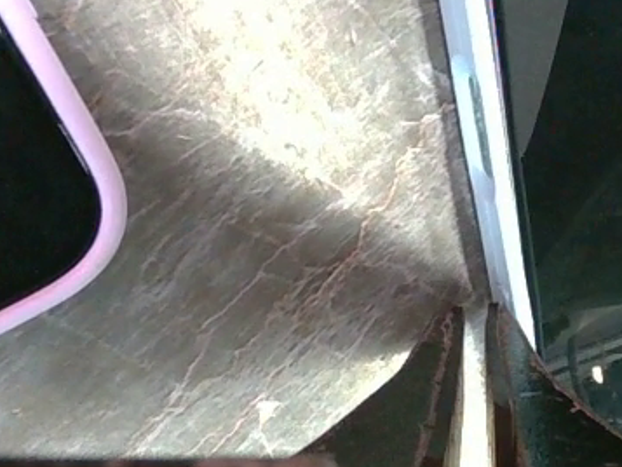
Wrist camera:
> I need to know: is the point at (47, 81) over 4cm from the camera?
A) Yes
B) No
A
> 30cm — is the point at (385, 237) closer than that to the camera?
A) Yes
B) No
A
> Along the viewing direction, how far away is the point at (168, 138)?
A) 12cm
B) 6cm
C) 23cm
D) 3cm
A
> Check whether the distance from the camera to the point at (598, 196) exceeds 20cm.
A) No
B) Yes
A
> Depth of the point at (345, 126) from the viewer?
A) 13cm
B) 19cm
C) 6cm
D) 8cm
A
